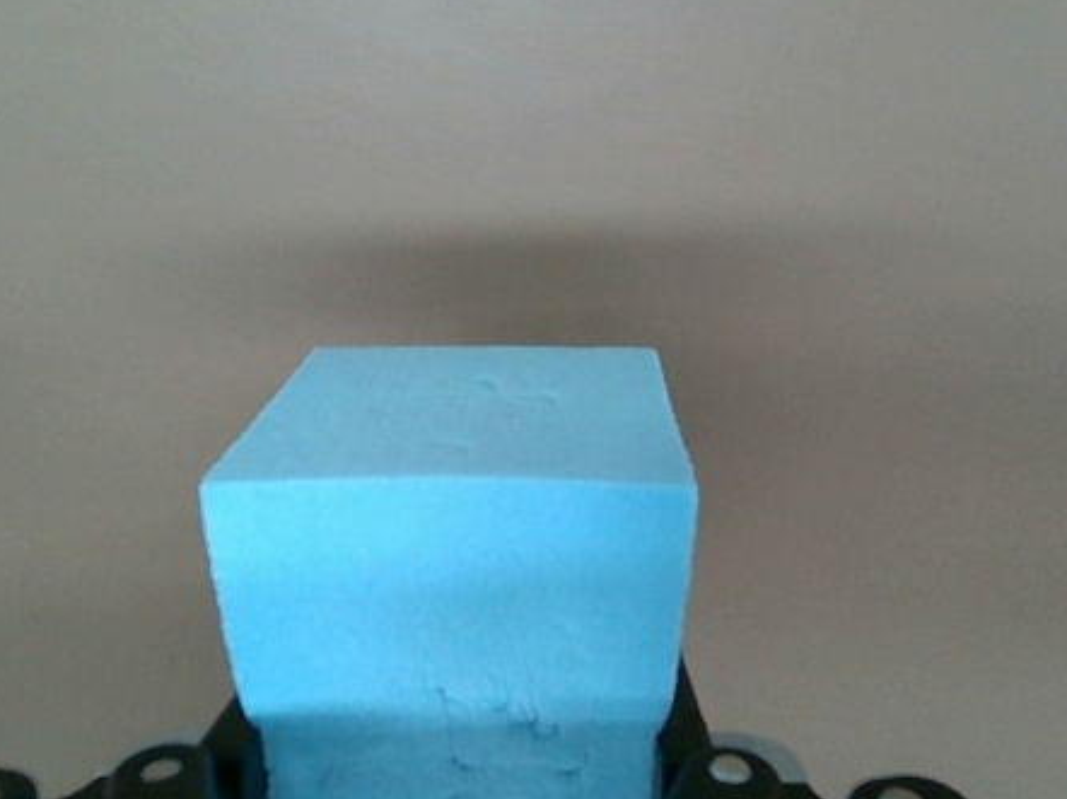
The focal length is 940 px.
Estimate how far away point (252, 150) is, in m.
0.32
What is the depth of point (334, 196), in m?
0.33
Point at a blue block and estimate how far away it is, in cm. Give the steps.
Position in the image: (447, 532)
Edge pixels: (222, 618), (681, 611)
Size in pixels = sqrt((681 - 222)**2 + (618 - 611)**2) = 459 px
Physical size ~ 5.9 cm
Distance from the camera = focal length * physical size / size in pixels = 940 * 5.9 / 459 = 12.1 cm
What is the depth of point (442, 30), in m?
0.31
